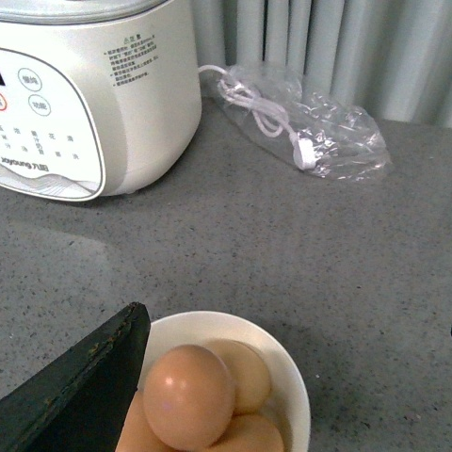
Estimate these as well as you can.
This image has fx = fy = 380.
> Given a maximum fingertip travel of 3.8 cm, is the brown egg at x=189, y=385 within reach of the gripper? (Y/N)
N.
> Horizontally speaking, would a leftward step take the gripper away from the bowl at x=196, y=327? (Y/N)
N.
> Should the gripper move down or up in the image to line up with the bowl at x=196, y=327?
Down.
